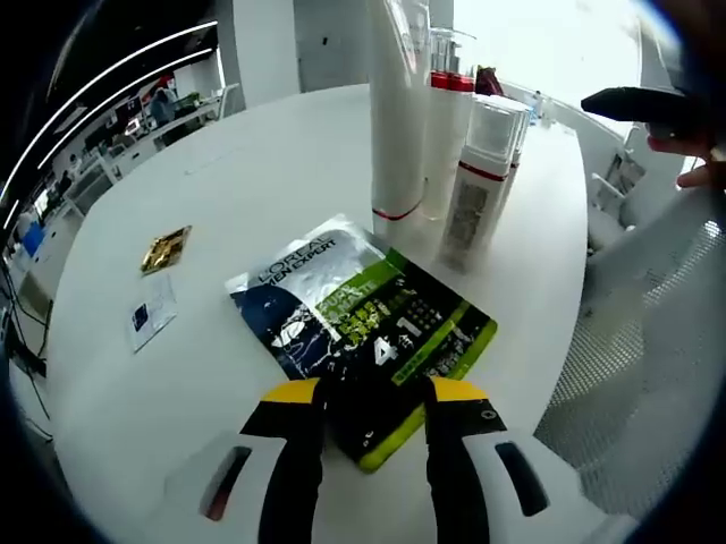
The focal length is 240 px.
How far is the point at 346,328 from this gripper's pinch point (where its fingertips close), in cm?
2.5

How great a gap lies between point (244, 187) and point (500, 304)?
0.306 m

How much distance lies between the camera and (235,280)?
0.166 metres

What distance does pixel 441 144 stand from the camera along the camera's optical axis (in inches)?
5.91

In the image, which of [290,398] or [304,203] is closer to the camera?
[290,398]

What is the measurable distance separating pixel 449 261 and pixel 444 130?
0.097 m

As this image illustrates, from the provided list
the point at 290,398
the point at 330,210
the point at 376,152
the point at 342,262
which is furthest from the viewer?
the point at 330,210

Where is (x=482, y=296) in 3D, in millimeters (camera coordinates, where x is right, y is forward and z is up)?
(81, 156, -17)

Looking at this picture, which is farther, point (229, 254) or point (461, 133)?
point (229, 254)

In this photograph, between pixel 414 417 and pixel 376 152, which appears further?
pixel 376 152

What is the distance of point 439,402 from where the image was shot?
76mm

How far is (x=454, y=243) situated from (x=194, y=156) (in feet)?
1.912

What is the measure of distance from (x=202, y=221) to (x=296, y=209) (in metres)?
0.121

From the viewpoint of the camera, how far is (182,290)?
16.3 cm

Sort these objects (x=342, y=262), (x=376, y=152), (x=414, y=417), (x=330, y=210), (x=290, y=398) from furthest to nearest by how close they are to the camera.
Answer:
(x=330, y=210) → (x=342, y=262) → (x=376, y=152) → (x=414, y=417) → (x=290, y=398)

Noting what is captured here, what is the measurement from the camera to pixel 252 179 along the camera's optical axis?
0.278 metres

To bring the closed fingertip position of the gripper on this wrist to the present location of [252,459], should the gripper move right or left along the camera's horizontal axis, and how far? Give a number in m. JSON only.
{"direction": "left", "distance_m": 0.031}

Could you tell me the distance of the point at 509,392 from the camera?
0.366ft

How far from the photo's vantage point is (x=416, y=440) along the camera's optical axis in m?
0.100

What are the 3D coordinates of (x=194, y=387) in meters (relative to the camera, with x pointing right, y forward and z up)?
(-0.114, 0.114, -0.076)

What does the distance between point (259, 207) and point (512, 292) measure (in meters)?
0.251

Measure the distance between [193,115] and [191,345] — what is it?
258.1 centimetres

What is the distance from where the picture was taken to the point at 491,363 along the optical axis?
0.125m

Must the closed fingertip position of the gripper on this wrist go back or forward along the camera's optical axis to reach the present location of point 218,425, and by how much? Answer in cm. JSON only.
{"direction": "back", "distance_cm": 2.4}

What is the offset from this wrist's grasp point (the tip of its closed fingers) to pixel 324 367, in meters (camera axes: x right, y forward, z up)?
(-0.021, 0.000, -0.003)

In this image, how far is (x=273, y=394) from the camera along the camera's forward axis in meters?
0.086

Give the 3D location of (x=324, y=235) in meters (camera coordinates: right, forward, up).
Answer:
(-0.036, 0.194, 0.030)
